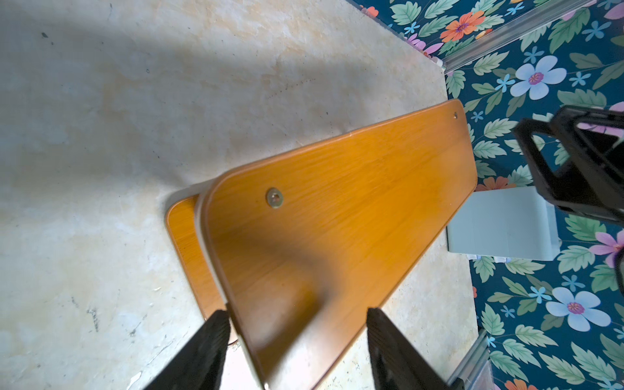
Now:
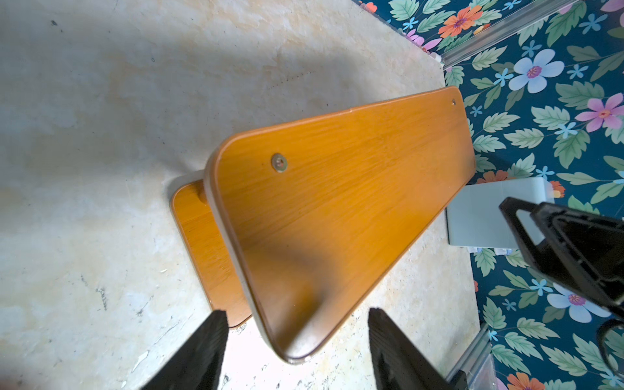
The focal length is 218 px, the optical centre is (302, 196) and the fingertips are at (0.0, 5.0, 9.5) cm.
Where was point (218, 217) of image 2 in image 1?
[208, 263]
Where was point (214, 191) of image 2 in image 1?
[204, 234]
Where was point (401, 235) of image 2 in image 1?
[401, 259]
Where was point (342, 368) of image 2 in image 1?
[339, 381]
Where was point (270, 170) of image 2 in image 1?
[264, 206]
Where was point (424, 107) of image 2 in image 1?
[425, 123]
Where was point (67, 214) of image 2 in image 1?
[57, 234]
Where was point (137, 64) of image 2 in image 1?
[131, 76]
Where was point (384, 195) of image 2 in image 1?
[384, 220]
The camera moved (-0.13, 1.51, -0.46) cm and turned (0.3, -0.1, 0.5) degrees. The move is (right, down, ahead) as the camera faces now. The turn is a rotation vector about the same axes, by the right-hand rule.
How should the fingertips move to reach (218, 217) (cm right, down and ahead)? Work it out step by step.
In image 1: (208, 263)
Lens distortion: small
With the camera's turn undone = (208, 263) rotated by (-0.3, 0.1, -0.5) degrees = (209, 265)
Parallax in y = 265 - 217 = 48 px
Pixels from centre = 265 - 196 = 69 px
Depth = (focal length · move down - pixels from centre · move ahead) / parallax = (218 · 1.51 - 69 · (-0.46)) / 48 = (329.18 - (-31.74)) / 48 = 360.92 / 48 = 7.5 cm
Right of the camera = (x - centre x) · depth / focal length = (218 - 302) · 7.5 / 218 = -2.9 cm
Down from the camera = (y - centre y) · depth / focal length = (217 - 196) · 7.5 / 218 = 0.7 cm
From the fingertips = (right, down, depth) - fingertips = (-2.9, 0.7, 7.5) - (0.0, 5.0, 9.5) = (-2.9, -4.3, -2.0) cm
Between the fingers? no
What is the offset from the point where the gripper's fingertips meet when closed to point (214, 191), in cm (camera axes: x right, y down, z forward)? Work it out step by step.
In image 1: (204, 234)
Lens distortion: small
With the camera's turn undone = (204, 234) rotated by (-0.3, 0.1, -0.5) degrees = (205, 236)
Parallax in y = 236 - 191 = 45 px
Pixels from centre = 236 - 196 = 40 px
Depth = (focal length · move down - pixels from centre · move ahead) / parallax = (218 · 1.51 - 40 · (-0.46)) / 45 = (329.18 - (-18.4)) / 45 = 347.58 / 45 = 7.7 cm
Right of the camera = (x - centre x) · depth / focal length = (214 - 302) · 7.7 / 218 = -3.1 cm
Down from the camera = (y - centre y) · depth / focal length = (191 - 196) · 7.7 / 218 = -0.2 cm
From the fingertips = (right, down, depth) - fingertips = (-3.1, -0.2, 7.7) - (0.0, 5.0, 9.5) = (-3.1, -5.2, -1.8) cm
Between the fingers? no
